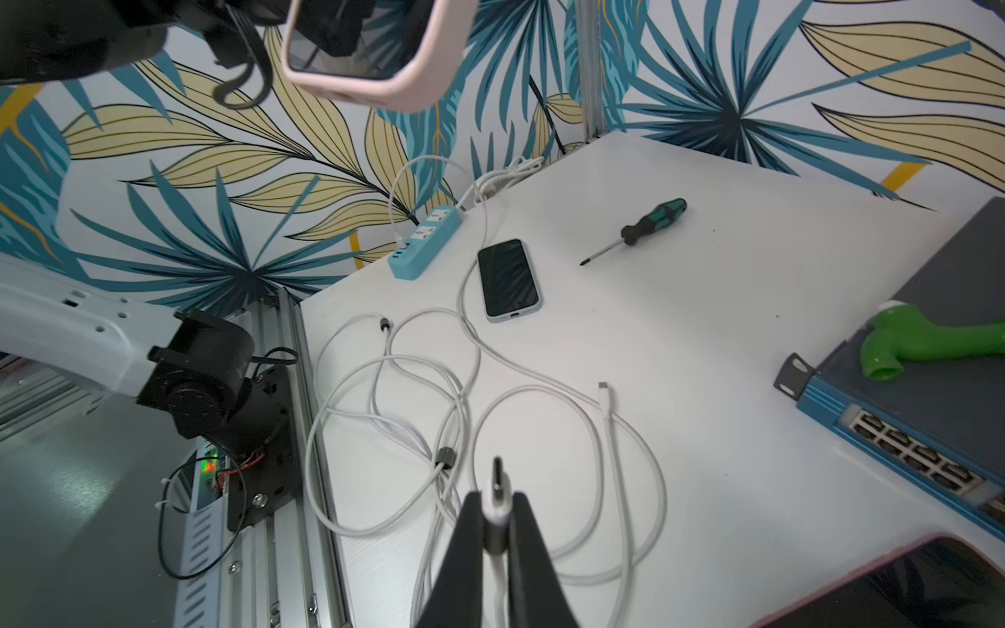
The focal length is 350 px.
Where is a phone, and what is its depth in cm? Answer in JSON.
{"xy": [511, 293], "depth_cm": 46.8}
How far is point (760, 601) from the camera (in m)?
0.226
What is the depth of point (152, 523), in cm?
37.3
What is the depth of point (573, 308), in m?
0.438
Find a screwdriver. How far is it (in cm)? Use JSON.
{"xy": [668, 210], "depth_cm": 47.8}
